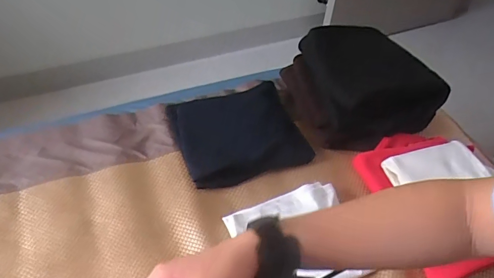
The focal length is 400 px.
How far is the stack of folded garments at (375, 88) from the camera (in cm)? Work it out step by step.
Edges: (301, 38), (423, 130)
Actual size: about 30.8 cm
Apparent size = sqrt((423 - 301)^2 + (130 - 38)^2) = 153 px
Distance = focal length * actual size / apparent size = 400 * 30.8 / 153 = 80.5 cm
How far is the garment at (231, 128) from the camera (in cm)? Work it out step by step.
Edges: (180, 151), (290, 118)
Actual size: about 23.1 cm
Apparent size = sqrt((290 - 180)^2 + (151 - 118)^2) = 115 px
Distance = focal length * actual size / apparent size = 400 * 23.1 / 115 = 80.3 cm
